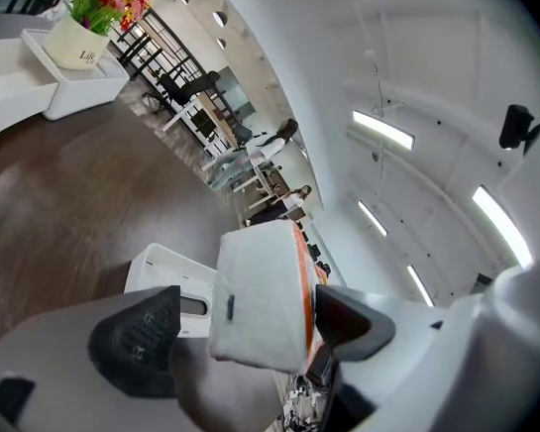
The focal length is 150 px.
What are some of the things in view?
Flowers in a pot, white trays, a table, people, desks, ceiling lights, gripper fingers
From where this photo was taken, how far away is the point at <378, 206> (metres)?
4.01
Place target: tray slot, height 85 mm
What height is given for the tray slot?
The height given for the tray slot is 85 mm.
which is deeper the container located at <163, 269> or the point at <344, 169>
point at <344, 169>
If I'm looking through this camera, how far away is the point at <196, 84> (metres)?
1.68
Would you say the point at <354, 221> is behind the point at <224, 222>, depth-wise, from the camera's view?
Yes.
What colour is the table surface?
Dark brown
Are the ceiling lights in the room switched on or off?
Switched on
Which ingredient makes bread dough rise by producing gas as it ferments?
Yeast
